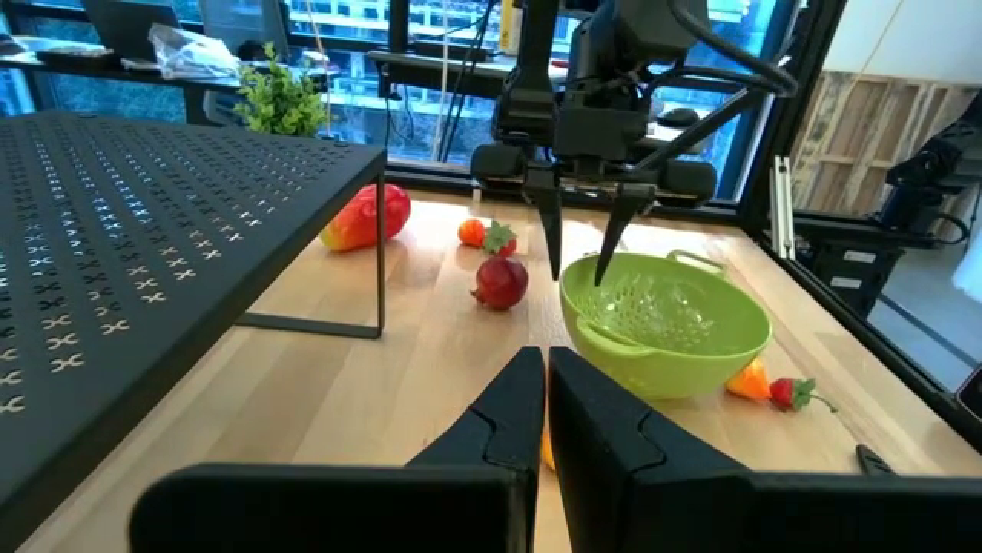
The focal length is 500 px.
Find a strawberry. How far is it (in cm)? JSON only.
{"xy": [499, 238], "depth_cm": 56.2}
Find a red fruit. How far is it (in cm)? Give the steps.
Position in the image: (502, 277)
Endpoints: (488, 307), (512, 260)
Apparent span = sqrt((512 - 488)^2 + (307 - 260)^2) = 53 px
Actual span: about 4.8 cm
Distance = focal length * actual span / apparent span = 500 * 4.8 / 53 = 45.3 cm
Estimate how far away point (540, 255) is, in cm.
58.6
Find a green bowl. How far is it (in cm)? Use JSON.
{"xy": [666, 324], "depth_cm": 39.9}
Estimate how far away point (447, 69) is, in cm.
115.1
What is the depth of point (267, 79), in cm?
63.8
